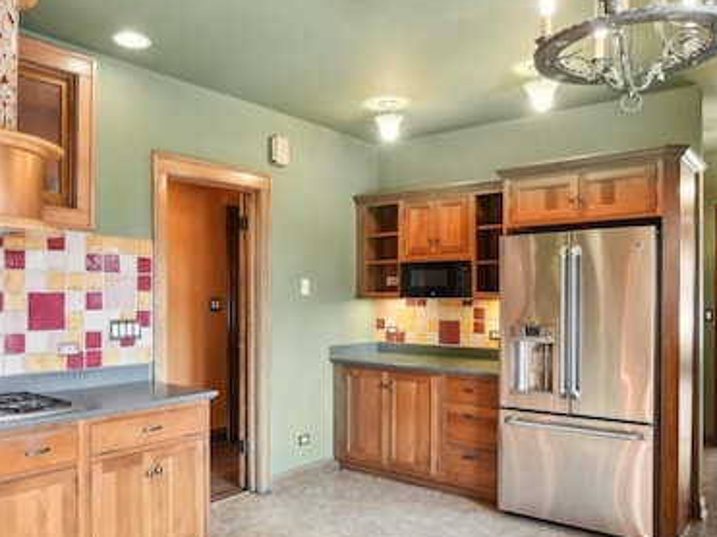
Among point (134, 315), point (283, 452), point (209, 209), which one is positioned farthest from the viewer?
point (209, 209)

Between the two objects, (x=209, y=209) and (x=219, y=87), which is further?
(x=209, y=209)

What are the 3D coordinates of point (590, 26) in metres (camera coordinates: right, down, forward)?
(0.62, -0.65, 1.71)

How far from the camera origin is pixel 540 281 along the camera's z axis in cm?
373

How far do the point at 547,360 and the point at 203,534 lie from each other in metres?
2.16

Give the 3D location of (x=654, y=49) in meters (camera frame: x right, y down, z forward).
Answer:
(1.52, -1.13, 3.31)

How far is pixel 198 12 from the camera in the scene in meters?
2.86

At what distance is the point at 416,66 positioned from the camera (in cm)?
352

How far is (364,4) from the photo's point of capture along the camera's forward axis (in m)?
2.79

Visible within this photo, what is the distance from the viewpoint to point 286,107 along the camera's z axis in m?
4.30

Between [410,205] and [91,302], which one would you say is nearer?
[91,302]

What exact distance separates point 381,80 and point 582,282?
1.67 metres

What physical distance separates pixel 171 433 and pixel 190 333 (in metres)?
2.47

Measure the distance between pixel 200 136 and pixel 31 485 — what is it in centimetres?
229

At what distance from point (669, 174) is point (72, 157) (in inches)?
124

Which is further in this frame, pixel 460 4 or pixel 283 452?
pixel 283 452

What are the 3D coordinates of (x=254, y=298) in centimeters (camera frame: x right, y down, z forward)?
(-73, 21, 423)

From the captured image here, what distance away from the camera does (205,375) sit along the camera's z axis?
538cm

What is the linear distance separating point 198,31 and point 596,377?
2.82 m

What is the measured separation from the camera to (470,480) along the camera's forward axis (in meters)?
4.13

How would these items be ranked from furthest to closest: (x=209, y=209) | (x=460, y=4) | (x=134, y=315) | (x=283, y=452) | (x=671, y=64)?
(x=209, y=209) > (x=283, y=452) > (x=134, y=315) > (x=460, y=4) > (x=671, y=64)

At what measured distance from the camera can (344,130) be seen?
16.1 feet

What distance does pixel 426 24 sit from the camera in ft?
9.74
